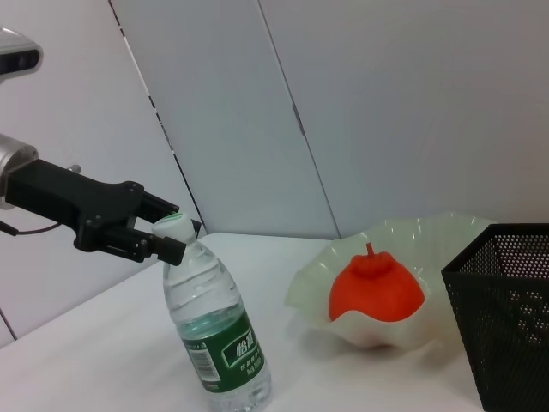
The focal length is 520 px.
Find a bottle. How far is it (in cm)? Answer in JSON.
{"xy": [214, 326], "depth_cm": 42.3}
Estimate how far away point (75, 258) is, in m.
0.941
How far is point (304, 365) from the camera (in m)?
0.493
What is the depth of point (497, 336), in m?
0.324
